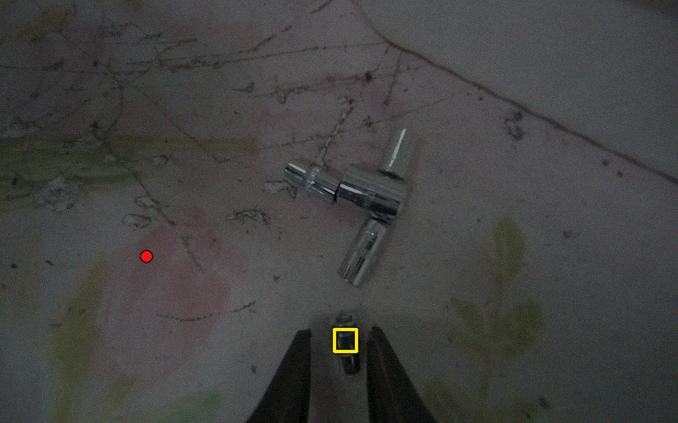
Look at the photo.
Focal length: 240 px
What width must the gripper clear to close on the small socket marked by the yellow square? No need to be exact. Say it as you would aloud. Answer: Eleven millimetres.
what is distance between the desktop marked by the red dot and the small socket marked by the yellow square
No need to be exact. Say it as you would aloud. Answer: One hundred one millimetres.
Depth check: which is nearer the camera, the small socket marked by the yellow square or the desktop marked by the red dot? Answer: The small socket.
